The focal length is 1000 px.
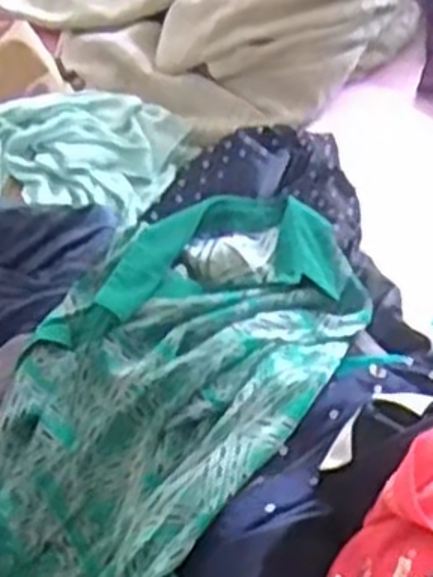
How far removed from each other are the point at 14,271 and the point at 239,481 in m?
0.361

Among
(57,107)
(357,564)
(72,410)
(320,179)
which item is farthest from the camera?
(57,107)

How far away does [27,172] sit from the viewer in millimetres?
1067

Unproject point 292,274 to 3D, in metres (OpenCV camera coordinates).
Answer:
(0.065, -0.012, 0.863)

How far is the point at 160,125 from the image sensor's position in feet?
3.680

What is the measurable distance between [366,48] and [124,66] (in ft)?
0.912

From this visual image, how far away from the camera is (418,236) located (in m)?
1.023

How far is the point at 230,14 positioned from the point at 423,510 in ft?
2.239

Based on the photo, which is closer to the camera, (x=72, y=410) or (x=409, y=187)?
(x=72, y=410)

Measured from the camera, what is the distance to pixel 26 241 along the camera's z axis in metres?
0.949

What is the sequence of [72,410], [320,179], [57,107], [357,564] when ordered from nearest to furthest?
1. [357,564]
2. [72,410]
3. [320,179]
4. [57,107]

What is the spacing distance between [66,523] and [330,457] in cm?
19.6

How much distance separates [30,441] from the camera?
754mm

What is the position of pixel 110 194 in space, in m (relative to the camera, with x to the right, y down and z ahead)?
(-0.104, -0.091, 1.046)

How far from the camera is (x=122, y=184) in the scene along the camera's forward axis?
106.2cm

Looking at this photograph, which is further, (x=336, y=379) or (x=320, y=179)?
(x=320, y=179)

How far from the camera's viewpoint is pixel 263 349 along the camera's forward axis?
775 millimetres

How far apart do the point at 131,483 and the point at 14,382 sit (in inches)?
4.75

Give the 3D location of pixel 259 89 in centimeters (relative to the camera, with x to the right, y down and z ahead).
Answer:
(5.0, -21.8, 115.3)

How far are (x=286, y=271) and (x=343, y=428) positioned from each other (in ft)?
0.622

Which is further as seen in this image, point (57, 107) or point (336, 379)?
point (57, 107)

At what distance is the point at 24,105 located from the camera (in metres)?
1.127

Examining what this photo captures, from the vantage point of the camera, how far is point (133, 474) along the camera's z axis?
0.733 m
